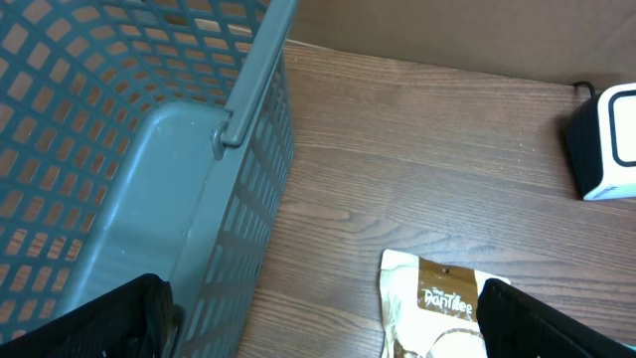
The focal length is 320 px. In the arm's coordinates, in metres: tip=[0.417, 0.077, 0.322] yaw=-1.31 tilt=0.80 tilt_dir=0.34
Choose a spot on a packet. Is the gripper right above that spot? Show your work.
Packet: at (429, 289)
Where the gripper would land: (337, 294)
Offset right in the image ~ 0.107 m
Offset up in the image ~ 0.006 m
Image right, in the arm's axes = (cos(yaw), sin(yaw)) = (cos(-1.31), sin(-1.31)) = (0.258, -0.966)
Image up, in the arm's axes = (-sin(yaw), cos(yaw)) = (0.966, 0.258)
Move = offset right * image right + offset up * image up = 0.107 * (0.258, -0.966) + 0.006 * (0.966, 0.258) = (0.033, -0.102) m
New position = tip + move = (0.417, 0.077) + (0.033, -0.102) = (0.450, -0.025) m
Length of the move = sqrt(0.033**2 + (-0.102)**2) = 0.107 m
Lined up (within 0.02 m)? 0.107 >= 0.02, so no
